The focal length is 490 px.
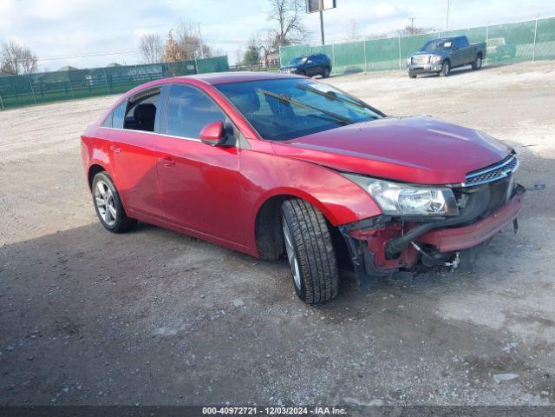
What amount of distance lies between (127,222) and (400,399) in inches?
155

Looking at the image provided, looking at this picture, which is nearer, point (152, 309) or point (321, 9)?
point (152, 309)

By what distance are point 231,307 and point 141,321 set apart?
2.24 ft

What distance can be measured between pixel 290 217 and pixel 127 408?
1.57 meters

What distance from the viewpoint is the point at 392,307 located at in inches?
138

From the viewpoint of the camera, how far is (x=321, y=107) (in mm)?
4441

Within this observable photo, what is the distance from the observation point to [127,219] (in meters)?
5.60

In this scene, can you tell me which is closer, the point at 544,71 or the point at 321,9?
the point at 544,71

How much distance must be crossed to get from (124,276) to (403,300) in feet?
8.24

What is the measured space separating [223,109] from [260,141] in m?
0.58

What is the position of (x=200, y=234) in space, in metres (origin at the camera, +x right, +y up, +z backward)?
(-0.70, -0.24, -4.47)

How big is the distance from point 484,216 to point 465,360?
973 millimetres

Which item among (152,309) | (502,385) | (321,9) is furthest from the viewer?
(321,9)

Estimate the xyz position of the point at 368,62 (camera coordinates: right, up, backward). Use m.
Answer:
(6.89, 11.11, -37.31)

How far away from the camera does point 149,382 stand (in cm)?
295

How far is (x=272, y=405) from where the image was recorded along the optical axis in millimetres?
2668

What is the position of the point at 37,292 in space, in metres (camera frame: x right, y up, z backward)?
(-2.13, -0.74, -4.36)

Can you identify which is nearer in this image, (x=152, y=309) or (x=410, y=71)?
(x=152, y=309)

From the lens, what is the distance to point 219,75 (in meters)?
4.83

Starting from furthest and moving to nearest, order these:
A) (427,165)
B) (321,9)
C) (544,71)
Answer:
(321,9)
(544,71)
(427,165)

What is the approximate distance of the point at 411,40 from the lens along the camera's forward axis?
34.6 metres

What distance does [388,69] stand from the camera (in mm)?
35969

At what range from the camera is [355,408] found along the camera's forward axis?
101 inches
